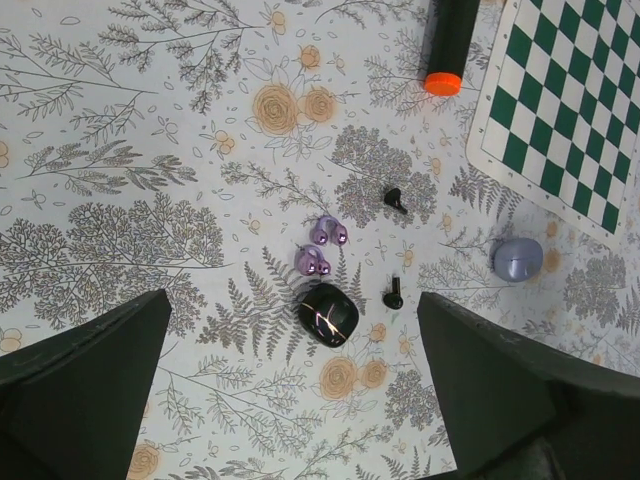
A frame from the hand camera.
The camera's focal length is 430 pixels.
**Question:** Which is further into the scene, point [519, 238] or point [454, 38]?
**Answer:** Point [519, 238]

**Question:** Which is further into the scene, point [632, 97] or the shut black charging case at pixel [330, 315]?
**Answer:** Point [632, 97]

**Question:** Which is further into the scene, point [492, 349] or point [235, 440]?
**Answer:** Point [235, 440]

**Question:** what depth is point [396, 81] at
No need to be exact.
**Answer:** 403 mm

